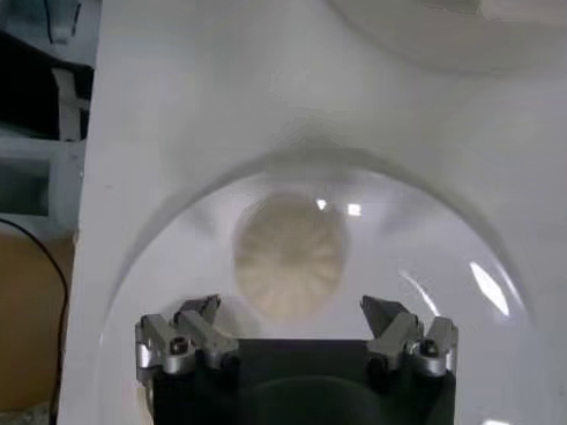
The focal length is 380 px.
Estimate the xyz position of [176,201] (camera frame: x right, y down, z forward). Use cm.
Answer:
(-8.5, -0.9, 29.8)

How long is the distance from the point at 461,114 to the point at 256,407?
0.282 meters

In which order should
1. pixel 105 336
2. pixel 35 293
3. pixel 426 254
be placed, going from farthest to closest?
pixel 35 293 → pixel 426 254 → pixel 105 336

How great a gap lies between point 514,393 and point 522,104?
0.228m

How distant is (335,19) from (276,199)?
6.39 inches

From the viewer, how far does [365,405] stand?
0.125 metres

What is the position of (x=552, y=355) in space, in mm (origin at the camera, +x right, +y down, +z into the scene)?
(210, 111, 298)

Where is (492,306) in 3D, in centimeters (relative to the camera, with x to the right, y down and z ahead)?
(15.9, 7.1, 28.9)

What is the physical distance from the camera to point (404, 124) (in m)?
0.309

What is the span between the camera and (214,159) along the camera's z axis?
302 millimetres

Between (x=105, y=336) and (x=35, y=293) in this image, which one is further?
(x=35, y=293)

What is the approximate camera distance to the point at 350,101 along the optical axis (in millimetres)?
309

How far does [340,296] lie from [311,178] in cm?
9.4

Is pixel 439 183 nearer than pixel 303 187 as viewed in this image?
No

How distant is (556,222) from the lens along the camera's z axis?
1.004ft

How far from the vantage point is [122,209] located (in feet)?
0.970

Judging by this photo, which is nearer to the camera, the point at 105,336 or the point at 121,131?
the point at 105,336

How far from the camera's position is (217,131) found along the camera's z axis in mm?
304

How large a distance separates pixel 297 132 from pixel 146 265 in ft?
0.508

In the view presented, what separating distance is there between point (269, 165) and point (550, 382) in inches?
10.79

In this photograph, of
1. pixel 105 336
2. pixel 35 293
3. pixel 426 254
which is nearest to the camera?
pixel 105 336

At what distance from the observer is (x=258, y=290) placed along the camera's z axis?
0.290m

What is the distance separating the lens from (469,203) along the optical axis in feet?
1.001
